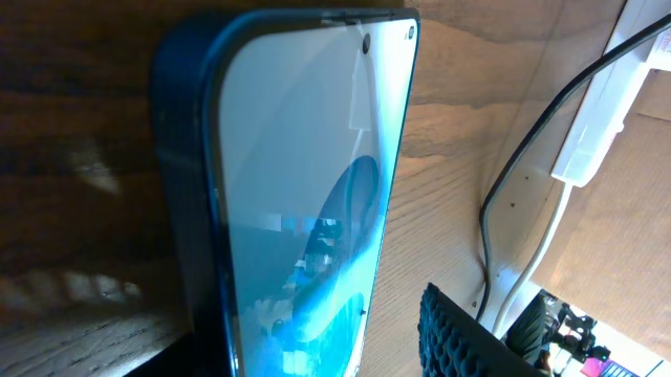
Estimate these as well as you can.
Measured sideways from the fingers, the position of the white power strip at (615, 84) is 8.0 inches right.
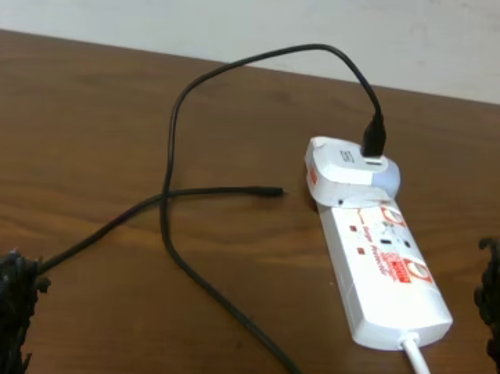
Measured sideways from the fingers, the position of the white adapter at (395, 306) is 3.5 inches right.
